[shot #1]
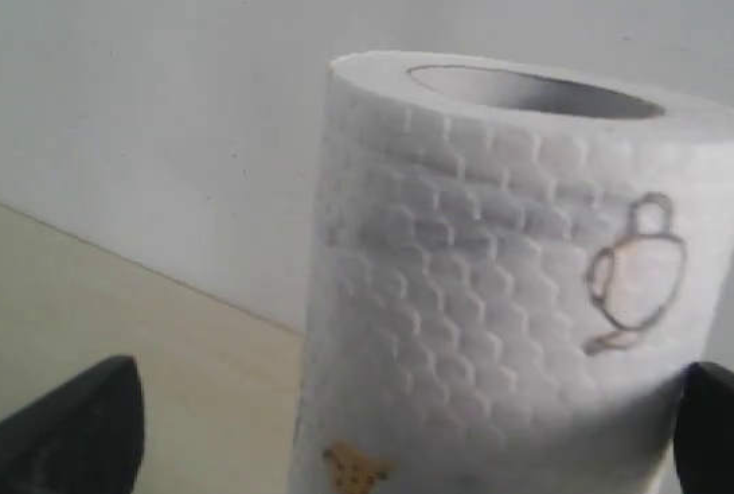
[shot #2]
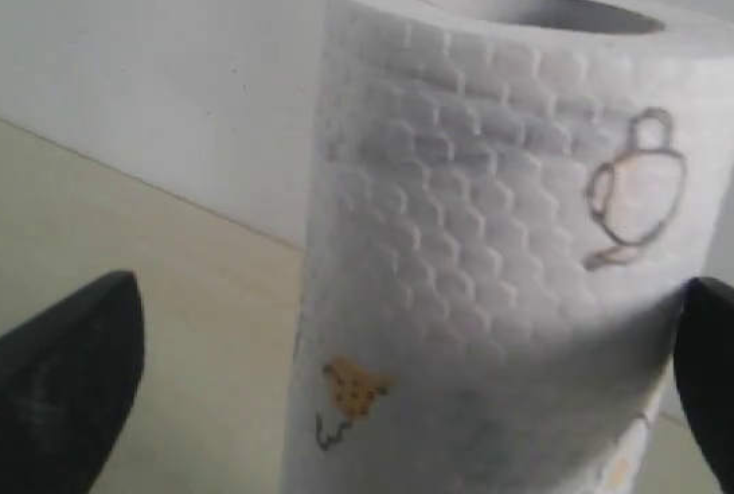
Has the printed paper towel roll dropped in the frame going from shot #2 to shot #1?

Yes

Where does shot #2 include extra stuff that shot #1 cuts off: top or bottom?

Bottom

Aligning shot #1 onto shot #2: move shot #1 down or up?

Up

